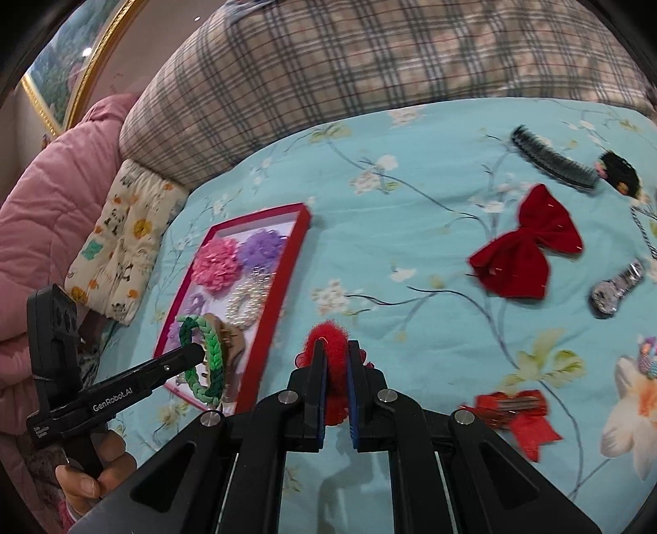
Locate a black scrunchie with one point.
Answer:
[619, 174]

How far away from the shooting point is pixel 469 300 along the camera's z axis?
19.5 centimetres

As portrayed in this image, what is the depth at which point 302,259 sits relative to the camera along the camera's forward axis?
320mm

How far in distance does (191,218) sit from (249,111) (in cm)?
28.5

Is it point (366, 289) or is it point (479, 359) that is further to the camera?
point (366, 289)

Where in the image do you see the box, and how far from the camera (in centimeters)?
[294,246], 31.6 centimeters

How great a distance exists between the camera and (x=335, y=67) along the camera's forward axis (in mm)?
322

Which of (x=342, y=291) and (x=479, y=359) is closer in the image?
(x=479, y=359)

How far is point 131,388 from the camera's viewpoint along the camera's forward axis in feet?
0.365

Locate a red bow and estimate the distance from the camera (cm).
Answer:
[529, 254], 16.5 cm

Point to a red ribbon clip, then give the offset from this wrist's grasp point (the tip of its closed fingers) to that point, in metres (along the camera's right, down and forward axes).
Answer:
[517, 415], offset (0.113, 0.046, -0.020)

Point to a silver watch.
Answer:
[615, 290]

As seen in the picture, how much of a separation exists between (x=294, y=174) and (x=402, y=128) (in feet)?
0.641

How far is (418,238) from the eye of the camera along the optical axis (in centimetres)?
26.1

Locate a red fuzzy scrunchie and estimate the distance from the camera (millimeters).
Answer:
(332, 344), 118 millimeters

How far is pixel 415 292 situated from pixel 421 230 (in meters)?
0.076

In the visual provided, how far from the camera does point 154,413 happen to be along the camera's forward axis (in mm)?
275

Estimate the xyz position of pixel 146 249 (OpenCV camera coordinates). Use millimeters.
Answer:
(-520, -89, 561)

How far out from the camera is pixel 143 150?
1.613 feet

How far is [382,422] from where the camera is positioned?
2.73 inches

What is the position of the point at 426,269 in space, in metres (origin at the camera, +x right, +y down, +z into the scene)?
(0.092, -0.012, 0.239)

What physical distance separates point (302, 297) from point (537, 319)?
237mm
